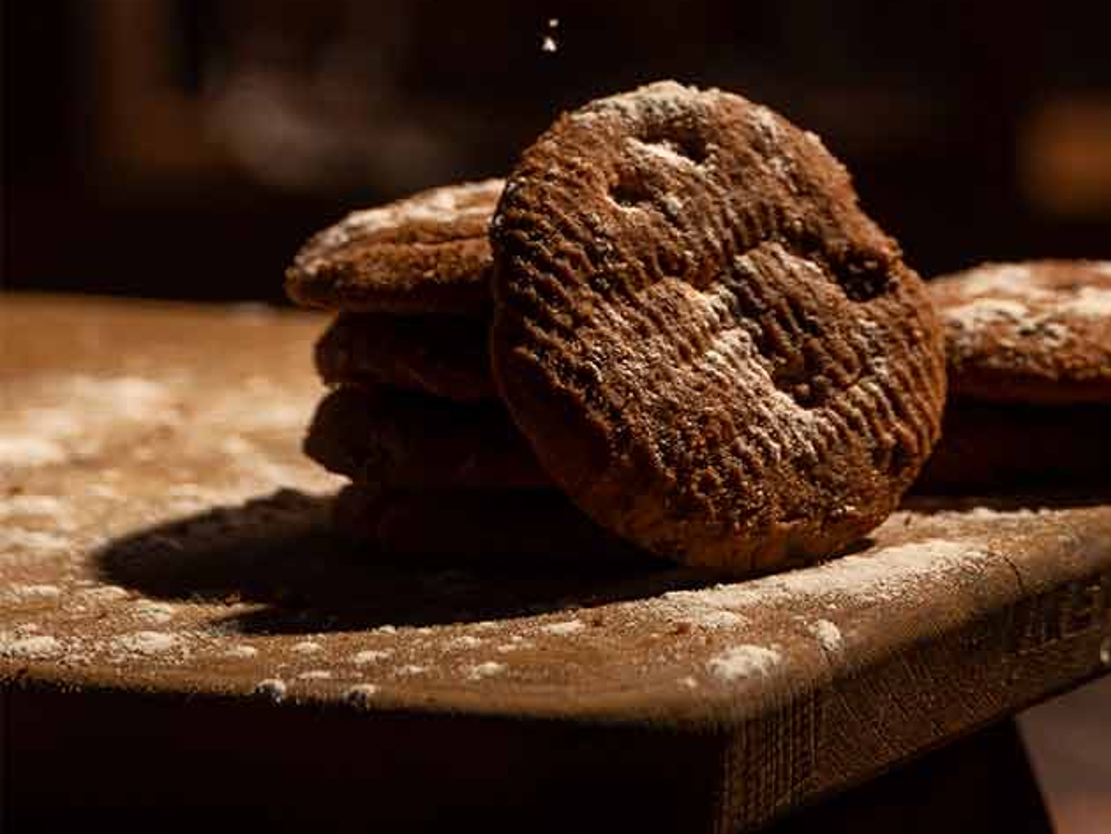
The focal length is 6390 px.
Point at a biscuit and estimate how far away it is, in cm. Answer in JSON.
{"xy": [709, 332], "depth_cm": 86.2}
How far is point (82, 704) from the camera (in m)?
0.814
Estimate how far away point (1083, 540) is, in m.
0.874
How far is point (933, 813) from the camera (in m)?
0.903
